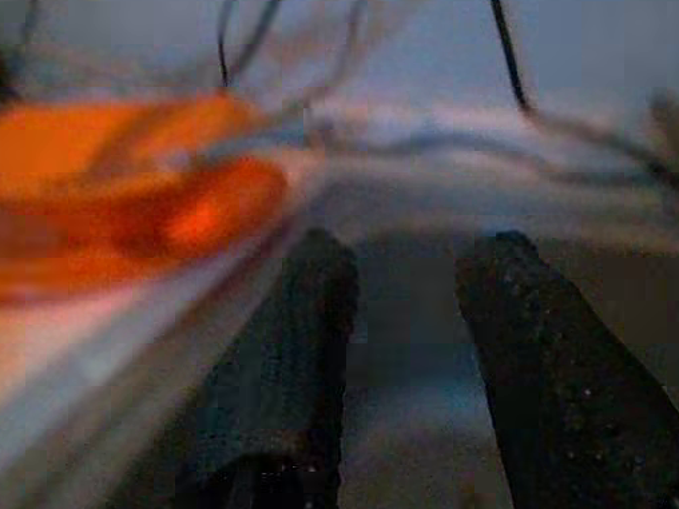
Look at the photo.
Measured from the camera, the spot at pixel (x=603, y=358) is 67 mm away.
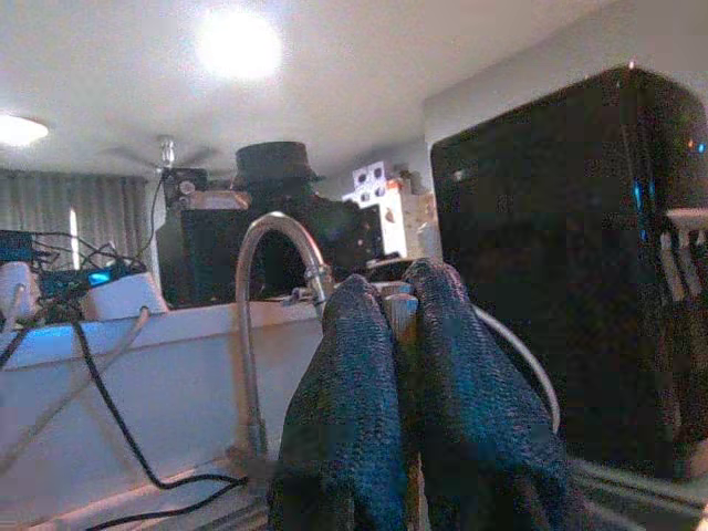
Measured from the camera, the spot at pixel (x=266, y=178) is 751 mm away.
